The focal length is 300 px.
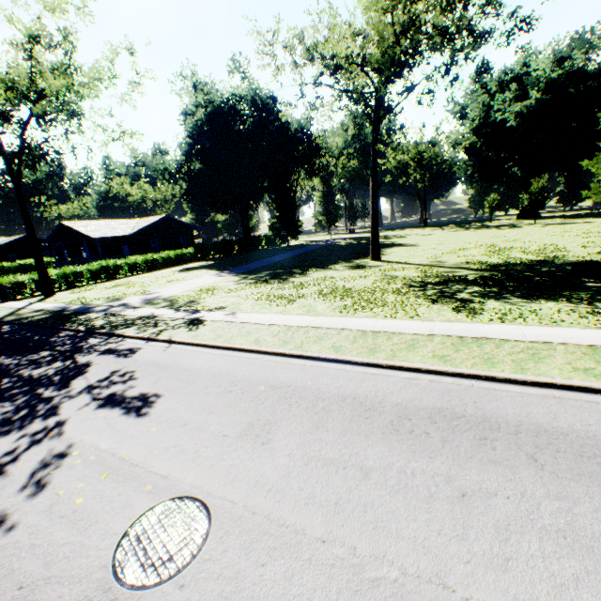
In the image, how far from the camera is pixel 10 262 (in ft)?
160

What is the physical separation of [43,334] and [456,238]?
37.5m

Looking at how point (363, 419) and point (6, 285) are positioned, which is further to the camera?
point (6, 285)

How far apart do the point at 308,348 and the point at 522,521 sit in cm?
580

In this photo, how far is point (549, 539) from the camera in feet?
10.8

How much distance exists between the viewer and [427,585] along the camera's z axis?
2996 mm

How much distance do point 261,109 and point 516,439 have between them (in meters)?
45.1

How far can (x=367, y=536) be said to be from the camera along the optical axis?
351cm

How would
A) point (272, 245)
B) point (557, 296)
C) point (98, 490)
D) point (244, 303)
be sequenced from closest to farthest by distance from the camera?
point (98, 490), point (557, 296), point (244, 303), point (272, 245)

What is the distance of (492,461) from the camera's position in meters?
4.35

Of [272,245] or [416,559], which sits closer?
[416,559]

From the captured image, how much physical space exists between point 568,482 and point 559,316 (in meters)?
7.26

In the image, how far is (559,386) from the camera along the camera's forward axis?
586 cm

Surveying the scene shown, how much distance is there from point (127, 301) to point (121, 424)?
1467cm

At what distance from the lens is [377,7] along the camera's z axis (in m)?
14.8

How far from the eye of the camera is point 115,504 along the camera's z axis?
430 centimetres

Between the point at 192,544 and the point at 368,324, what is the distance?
25.3ft

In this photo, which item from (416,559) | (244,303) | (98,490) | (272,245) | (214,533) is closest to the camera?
(416,559)

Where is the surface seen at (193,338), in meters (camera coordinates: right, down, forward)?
(-3.74, 1.33, 10.55)

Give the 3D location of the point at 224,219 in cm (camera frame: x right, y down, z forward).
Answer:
(-1934, -2078, 7688)

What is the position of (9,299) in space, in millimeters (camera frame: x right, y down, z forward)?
(-22865, -111, 23641)

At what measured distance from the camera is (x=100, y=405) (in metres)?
7.01

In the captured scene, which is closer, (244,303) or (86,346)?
(86,346)
